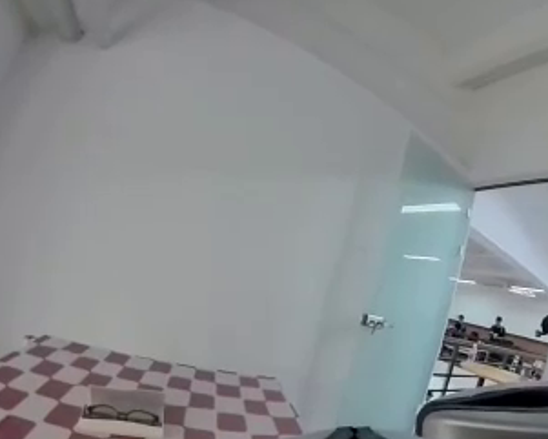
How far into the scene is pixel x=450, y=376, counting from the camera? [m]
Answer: 2.11
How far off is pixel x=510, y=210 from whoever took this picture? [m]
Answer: 2.10
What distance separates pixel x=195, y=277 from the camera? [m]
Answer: 1.44
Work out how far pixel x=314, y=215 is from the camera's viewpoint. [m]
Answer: 1.67
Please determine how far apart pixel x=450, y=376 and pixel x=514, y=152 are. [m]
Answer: 2.29
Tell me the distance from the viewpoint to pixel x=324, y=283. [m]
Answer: 1.63
